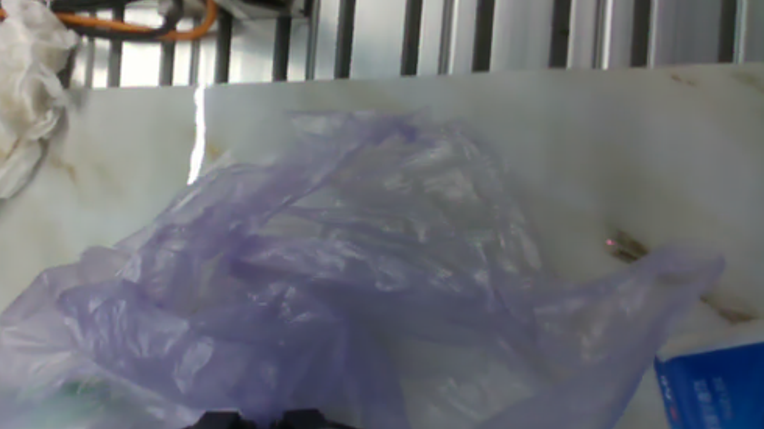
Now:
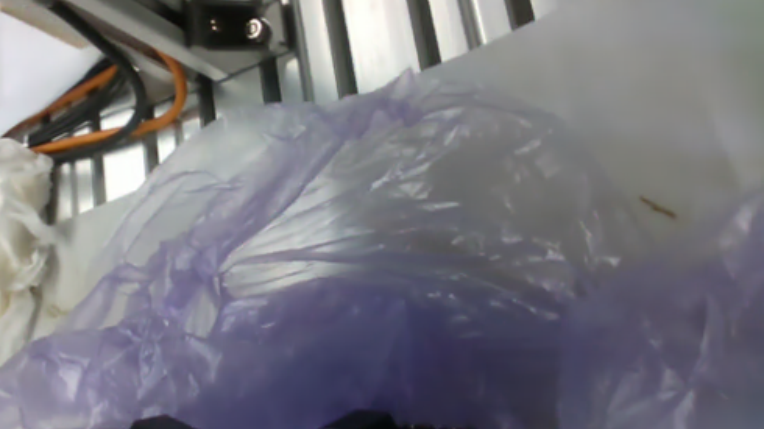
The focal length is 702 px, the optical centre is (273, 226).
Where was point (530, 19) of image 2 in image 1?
[488, 56]
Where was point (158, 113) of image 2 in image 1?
[182, 25]
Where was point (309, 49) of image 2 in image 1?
[320, 19]
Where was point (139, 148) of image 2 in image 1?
[157, 47]
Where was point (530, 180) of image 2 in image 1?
[453, 193]
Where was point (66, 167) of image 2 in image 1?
[85, 39]
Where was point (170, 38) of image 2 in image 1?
out of view
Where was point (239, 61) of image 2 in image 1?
[262, 12]
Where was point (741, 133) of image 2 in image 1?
[587, 193]
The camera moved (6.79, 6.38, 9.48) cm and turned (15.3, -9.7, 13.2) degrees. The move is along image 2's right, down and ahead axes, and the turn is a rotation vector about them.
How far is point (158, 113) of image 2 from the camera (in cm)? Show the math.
Same point in image 1: (182, 25)
Lens distortion: small
Without the rotation = (182, 25) rotated by (-15.3, 9.7, -13.2) degrees = (282, 229)
Parallax in x = 282 - 158 = 124 px
Pixels from centre = 282 - 273 = 9 px
Depth = (focal length · move right - pixels from centre · move ahead) / parallax = (702 · 6.79 - 9 · 9.48) / 124 = (4766.58 - 85.32) / 124 = 4681.26 / 124 = 37.8 cm
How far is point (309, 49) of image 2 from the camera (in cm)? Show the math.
Same point in image 1: (320, 19)
Lens distortion: small
Without the rotation = (320, 19) rotated by (-15.3, 9.7, -13.2) degrees = (410, 190)
Parallax in y = 190 - 49 = 141 px
Pixels from centre = 190 - 226 = -36 px
Depth = (focal length · move down - pixels from centre · move ahead) / parallax = (702 · 6.38 - (-36) · 9.48) / 141 = (4478.76 - (-341.28)) / 141 = 4820.04 / 141 = 34.2 cm
